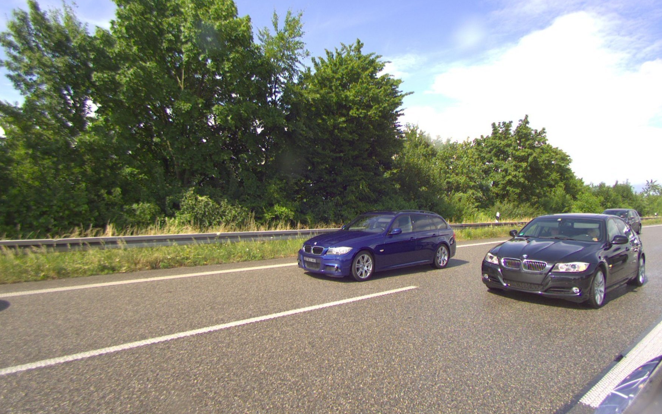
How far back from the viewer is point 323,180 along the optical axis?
1822cm

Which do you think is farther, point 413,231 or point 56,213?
point 56,213

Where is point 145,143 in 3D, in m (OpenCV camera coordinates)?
(-8.67, -2.85, 17.12)

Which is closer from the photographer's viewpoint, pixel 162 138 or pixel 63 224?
pixel 63 224

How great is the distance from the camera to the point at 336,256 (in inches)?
296

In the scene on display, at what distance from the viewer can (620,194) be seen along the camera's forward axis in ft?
160

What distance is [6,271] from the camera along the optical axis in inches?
285

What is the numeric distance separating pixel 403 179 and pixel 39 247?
60.5ft

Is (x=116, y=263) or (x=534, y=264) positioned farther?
(x=116, y=263)

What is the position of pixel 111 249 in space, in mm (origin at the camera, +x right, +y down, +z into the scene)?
(-5348, 989, 8926)

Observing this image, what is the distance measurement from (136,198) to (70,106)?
135 inches

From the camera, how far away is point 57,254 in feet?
26.6

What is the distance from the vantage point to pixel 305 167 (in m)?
16.9

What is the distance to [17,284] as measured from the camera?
7.03m

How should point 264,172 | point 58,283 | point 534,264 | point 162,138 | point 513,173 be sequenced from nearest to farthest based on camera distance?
point 534,264
point 58,283
point 162,138
point 264,172
point 513,173

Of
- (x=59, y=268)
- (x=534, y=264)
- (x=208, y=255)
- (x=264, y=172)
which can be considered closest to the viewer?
(x=534, y=264)

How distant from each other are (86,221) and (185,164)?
396 cm

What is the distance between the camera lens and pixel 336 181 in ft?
60.5

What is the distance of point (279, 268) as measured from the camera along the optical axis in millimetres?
8981

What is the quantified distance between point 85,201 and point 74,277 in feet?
14.4

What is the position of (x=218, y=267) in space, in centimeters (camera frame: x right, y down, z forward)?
(-284, 146, 928)

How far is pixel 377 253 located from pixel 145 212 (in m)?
8.09

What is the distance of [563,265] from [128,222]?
11597 mm
